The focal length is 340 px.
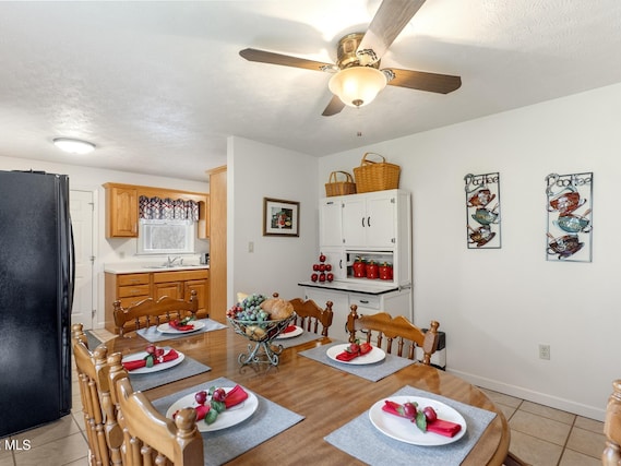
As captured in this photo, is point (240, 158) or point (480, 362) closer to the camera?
point (480, 362)

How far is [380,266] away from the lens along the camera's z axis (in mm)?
3436

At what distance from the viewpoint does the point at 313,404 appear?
1.12m

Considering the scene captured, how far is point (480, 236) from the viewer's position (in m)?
2.88

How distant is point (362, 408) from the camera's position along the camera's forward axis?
3.57 feet

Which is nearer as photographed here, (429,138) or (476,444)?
(476,444)

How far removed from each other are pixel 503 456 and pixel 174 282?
4.84 metres

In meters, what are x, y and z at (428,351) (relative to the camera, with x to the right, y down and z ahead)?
(0.51, 0.52, 1.44)

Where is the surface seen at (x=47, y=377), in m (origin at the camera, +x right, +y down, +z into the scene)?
(-1.85, 1.01, 2.43)

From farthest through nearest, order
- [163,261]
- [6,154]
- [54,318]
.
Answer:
1. [163,261]
2. [6,154]
3. [54,318]

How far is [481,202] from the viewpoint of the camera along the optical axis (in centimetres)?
288

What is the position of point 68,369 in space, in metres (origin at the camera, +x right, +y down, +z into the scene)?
(-1.77, 1.00, 2.53)

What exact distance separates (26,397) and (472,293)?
3471 millimetres

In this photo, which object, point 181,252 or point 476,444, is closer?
point 476,444

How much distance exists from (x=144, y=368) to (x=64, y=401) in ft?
5.64

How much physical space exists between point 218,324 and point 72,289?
1.25m

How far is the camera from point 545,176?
8.37ft

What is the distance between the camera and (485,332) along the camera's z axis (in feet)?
9.35

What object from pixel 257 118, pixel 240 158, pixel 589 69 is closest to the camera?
pixel 589 69

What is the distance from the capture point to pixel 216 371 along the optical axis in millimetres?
1401

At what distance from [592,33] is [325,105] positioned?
1640 mm

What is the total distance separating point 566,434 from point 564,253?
124 centimetres

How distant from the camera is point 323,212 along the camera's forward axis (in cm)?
388
